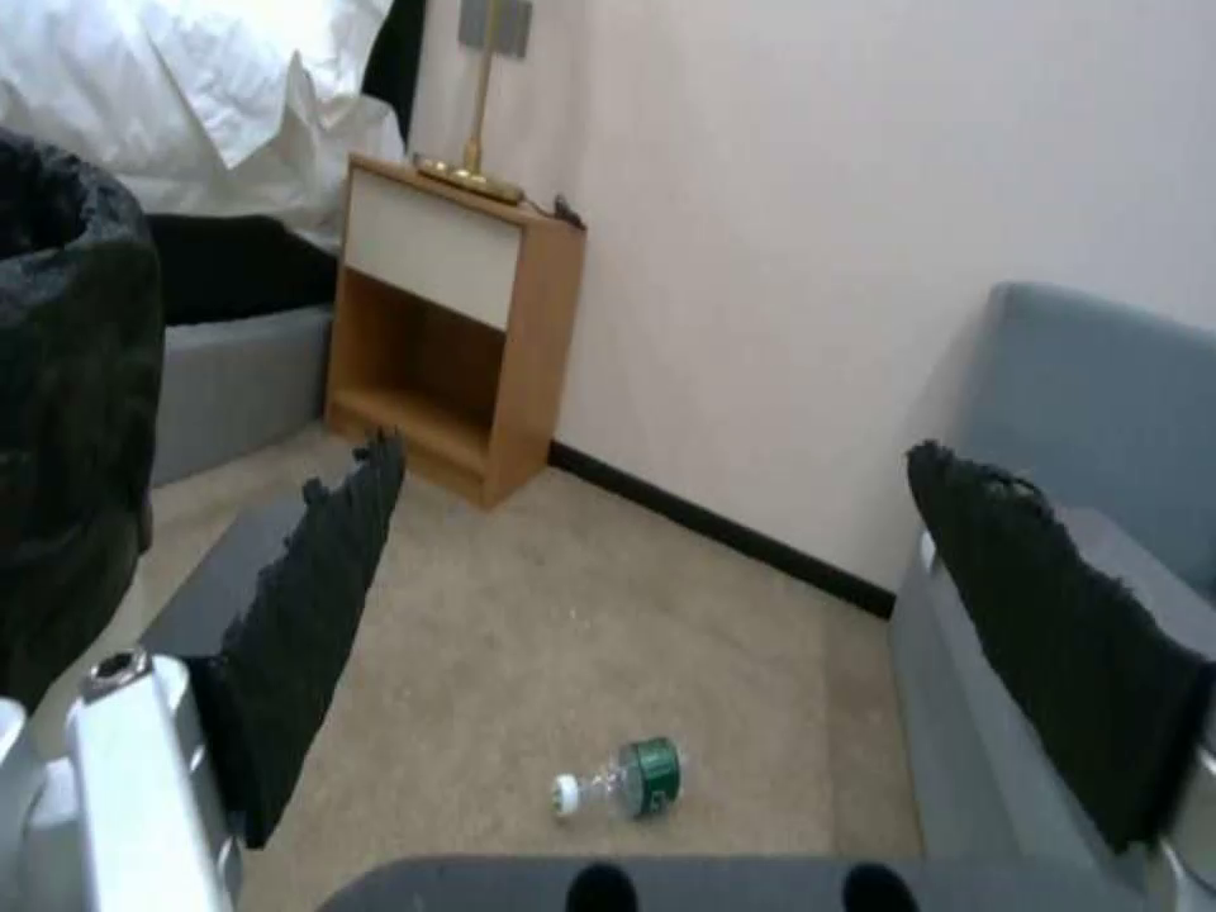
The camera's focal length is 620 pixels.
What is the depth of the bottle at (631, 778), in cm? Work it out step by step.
Actual size: about 15.3 cm
Edges: (554, 778), (682, 778)
Size in the image = 682 - 554 = 128 px
Distance from the camera = focal length * actual size / size in the image = 620 * 15.3 / 128 = 74.1 cm
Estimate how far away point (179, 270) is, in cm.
95.8
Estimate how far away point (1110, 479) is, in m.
1.023
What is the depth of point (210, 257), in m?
1.008
